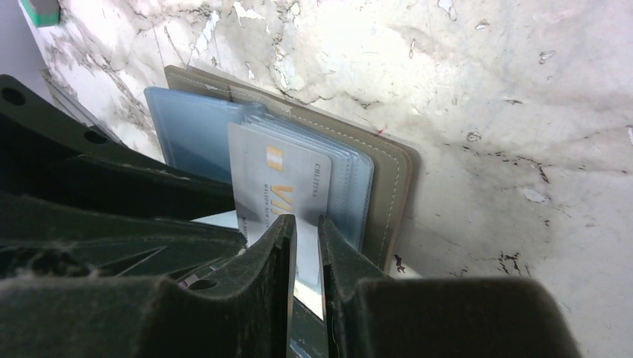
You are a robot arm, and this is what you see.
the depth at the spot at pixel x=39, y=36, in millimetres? About 428 millimetres from the camera.
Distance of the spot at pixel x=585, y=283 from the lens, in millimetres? 92 millimetres from the camera.
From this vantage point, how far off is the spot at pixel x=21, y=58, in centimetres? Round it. 49 centimetres from the camera.
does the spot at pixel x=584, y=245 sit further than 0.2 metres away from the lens no
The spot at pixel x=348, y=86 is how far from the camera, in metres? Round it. That's 0.12 metres.
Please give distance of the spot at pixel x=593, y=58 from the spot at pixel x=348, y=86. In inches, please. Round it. Straight line: 3 inches.
